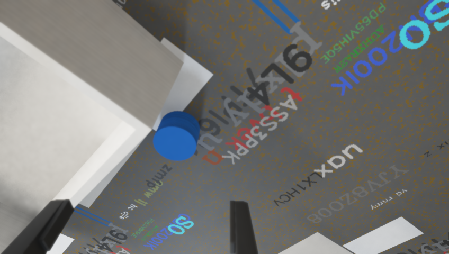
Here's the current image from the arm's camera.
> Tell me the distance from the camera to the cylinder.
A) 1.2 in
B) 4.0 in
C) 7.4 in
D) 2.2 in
C
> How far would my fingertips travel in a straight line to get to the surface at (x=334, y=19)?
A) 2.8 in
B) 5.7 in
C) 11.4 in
B
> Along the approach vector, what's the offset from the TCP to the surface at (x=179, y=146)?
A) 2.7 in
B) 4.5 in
A
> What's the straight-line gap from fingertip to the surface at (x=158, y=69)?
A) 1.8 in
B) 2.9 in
B
